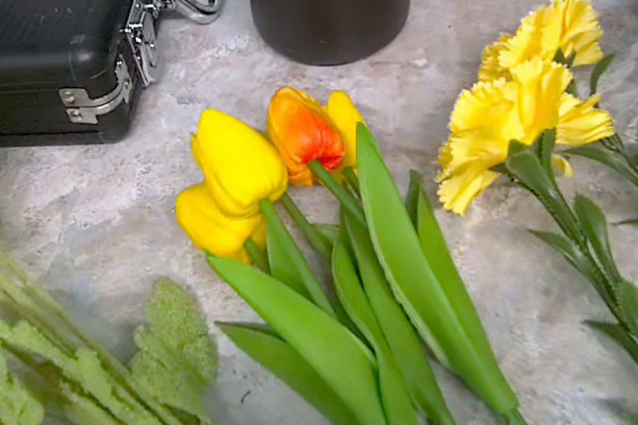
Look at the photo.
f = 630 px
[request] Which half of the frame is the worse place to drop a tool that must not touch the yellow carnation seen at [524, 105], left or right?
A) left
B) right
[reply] B) right
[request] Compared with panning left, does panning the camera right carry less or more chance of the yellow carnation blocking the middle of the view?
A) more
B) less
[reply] A) more
